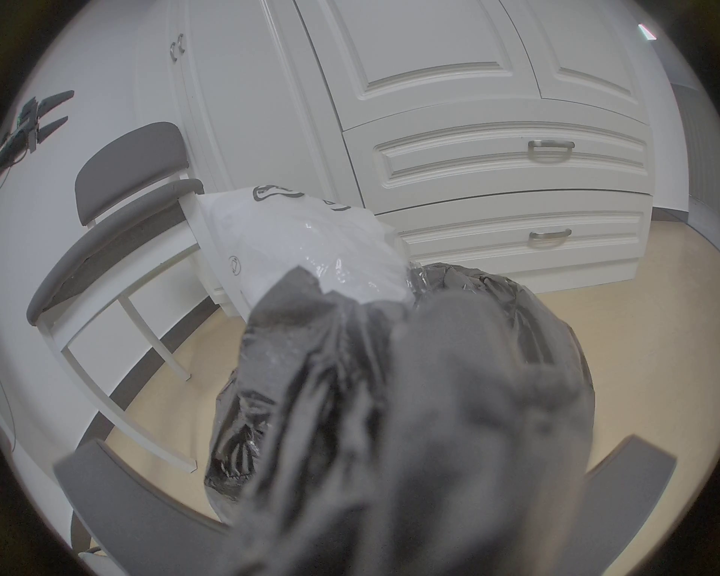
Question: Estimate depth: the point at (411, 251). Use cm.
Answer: 42.5

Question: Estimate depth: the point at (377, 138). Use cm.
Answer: 31.2

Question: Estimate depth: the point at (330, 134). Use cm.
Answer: 32.6

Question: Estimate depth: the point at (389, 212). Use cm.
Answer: 39.2

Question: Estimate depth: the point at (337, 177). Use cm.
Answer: 37.4

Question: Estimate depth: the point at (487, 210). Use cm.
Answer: 33.0

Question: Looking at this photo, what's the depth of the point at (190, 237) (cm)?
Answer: 21.6

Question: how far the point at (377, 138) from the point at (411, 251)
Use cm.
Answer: 24.4

